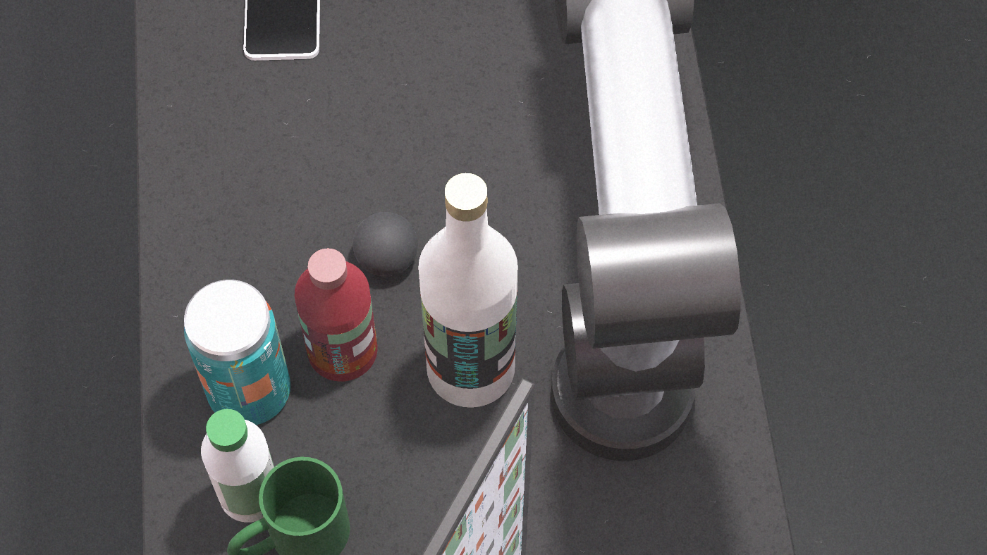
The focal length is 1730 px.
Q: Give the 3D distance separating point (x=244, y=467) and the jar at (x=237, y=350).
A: 0.1 metres
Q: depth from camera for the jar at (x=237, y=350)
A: 1.3 metres
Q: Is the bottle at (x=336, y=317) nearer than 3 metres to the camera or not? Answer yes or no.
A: Yes
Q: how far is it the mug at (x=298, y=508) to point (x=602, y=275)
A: 0.4 metres
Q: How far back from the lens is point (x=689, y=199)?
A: 1.2 metres
